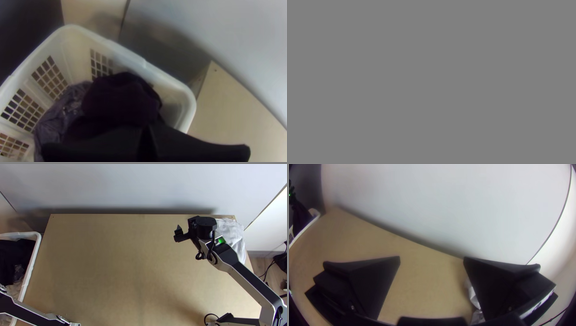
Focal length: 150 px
I'd like the distance from the camera to point [151, 81]. Use meters. Number only.
Answer:
0.357
Find the distance between point [148, 28] and the camera. Use meters. Number only.
Answer:
0.622
If I'm looking through this camera, how far away is point [252, 15]? Use meters. Number only.
Answer:
0.341
How far does the camera sit from point [67, 28]? Use meters. Number only.
Answer:
0.364
Out of point [122, 30] and point [208, 56], which is closer in?
Answer:
point [208, 56]
Judge whether point [51, 8] lies more than 1.7 meters away from the camera. Yes or no?
Answer:
No
Find the real distance, not the image one, between point [151, 81] and point [148, 28]. Use meters. Number only.
Answer:
0.351
